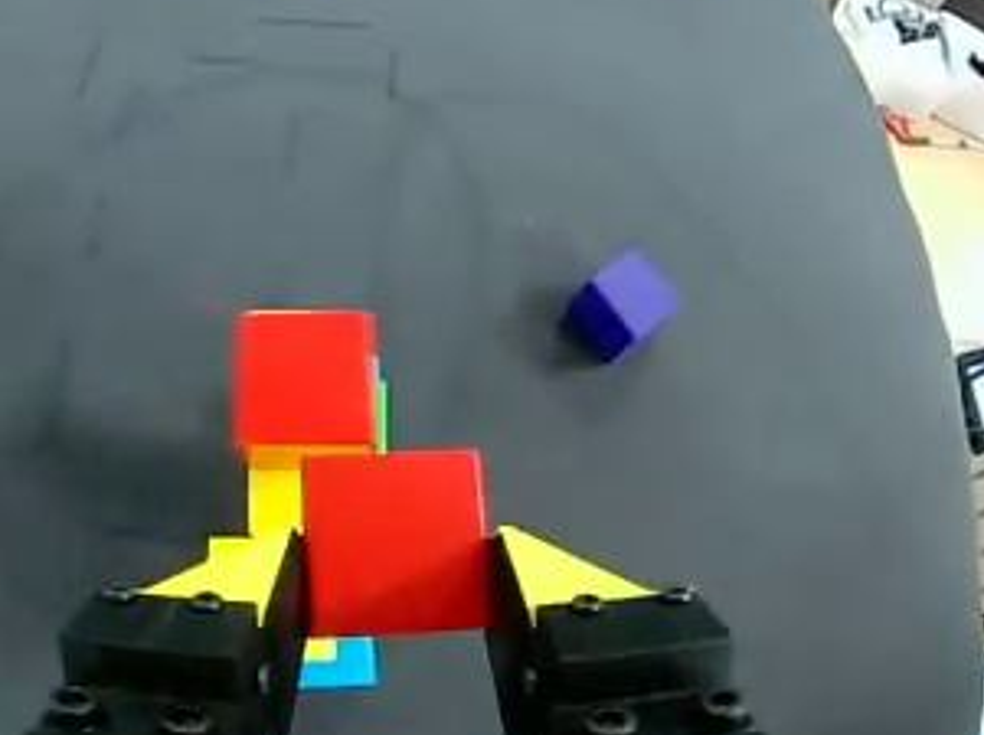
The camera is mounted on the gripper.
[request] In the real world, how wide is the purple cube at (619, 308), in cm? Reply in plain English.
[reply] The width of the purple cube at (619, 308) is 4.5cm.
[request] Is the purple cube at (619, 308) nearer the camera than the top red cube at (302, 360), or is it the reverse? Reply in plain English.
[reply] Measured from the camera, the closer of the purple cube at (619, 308) and the top red cube at (302, 360) is the top red cube.
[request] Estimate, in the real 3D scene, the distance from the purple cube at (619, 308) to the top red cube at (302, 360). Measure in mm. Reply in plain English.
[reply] The straight-line distance between the purple cube at (619, 308) and the top red cube at (302, 360) is 158mm.
